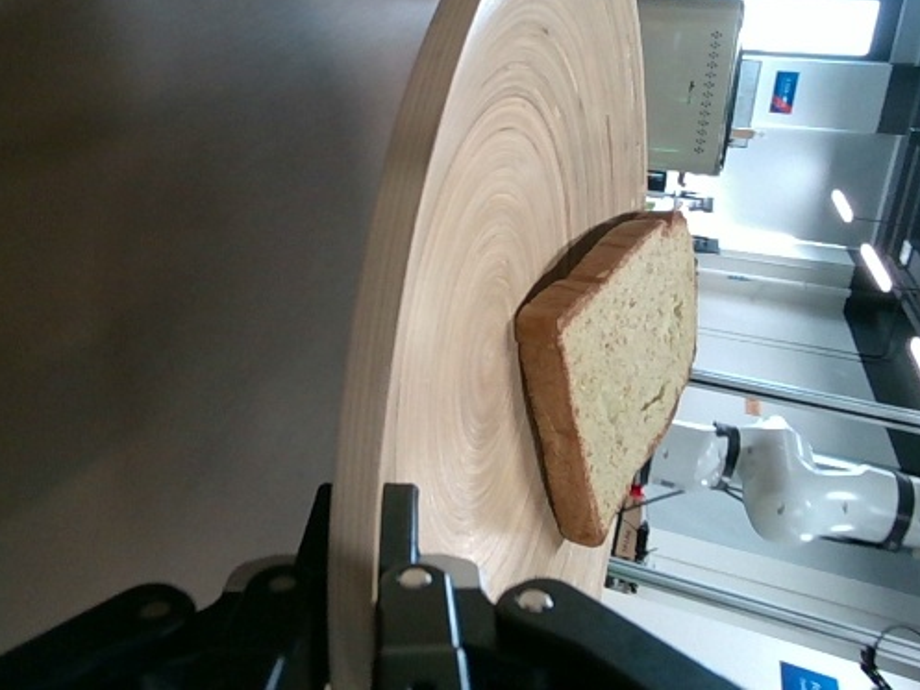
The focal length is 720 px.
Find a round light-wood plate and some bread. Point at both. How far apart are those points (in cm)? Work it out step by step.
Round light-wood plate: pixel (515, 154), depth: about 24.1 cm
Bread: pixel (606, 337), depth: about 29.4 cm
Offset in the image plane: about 8.1 cm
Depth offset = 29.4 - 24.1 = 5.3 cm
Total distance = sqrt(offset in the image plane^2 + depth offset^2) = sqrt(8.1^2 + 5.3^2) = 9.7 cm
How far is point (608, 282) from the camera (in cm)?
29.1
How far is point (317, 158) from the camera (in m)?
0.293
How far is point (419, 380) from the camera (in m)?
0.191
